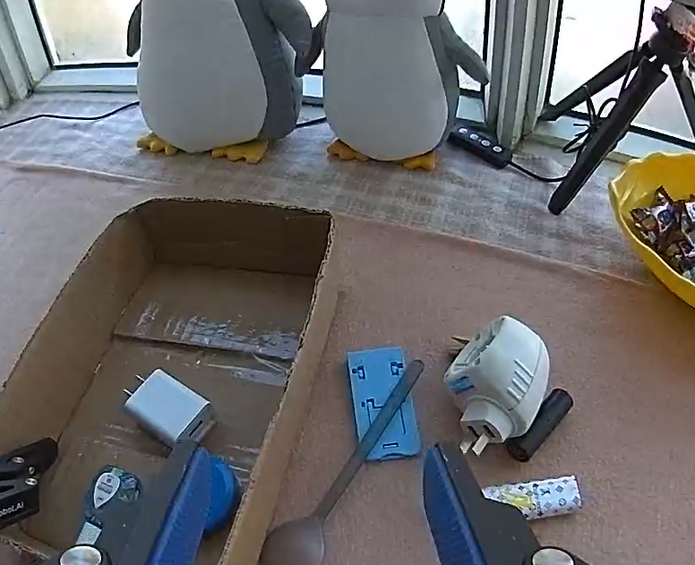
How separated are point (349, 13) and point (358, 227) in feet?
0.609

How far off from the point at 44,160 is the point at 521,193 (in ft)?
1.745

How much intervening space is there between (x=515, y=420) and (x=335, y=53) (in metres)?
0.345

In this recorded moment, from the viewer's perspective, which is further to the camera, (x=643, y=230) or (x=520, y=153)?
(x=520, y=153)

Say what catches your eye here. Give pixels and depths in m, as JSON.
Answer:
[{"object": "spoon", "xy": [340, 488], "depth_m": 0.300}, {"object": "white travel adapter", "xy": [501, 372], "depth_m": 0.293}, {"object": "black cylinder", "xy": [542, 412], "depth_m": 0.319}]

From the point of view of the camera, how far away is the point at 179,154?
22.05 inches

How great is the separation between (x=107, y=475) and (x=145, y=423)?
0.040 meters

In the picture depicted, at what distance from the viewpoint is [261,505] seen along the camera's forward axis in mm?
261

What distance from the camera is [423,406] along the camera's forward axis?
0.341 m

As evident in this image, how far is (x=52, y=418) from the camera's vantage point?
322mm

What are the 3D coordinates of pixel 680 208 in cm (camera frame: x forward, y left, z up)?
(39.8, -27.6, 6.5)

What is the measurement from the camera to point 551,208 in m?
0.469

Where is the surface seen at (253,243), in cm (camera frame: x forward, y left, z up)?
(40.6, 7.0, 2.9)

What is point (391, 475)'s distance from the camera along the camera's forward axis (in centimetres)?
31.1

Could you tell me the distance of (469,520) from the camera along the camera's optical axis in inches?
3.45

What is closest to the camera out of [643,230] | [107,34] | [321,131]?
[643,230]

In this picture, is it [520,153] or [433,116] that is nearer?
[433,116]

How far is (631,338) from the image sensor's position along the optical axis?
1.209 ft
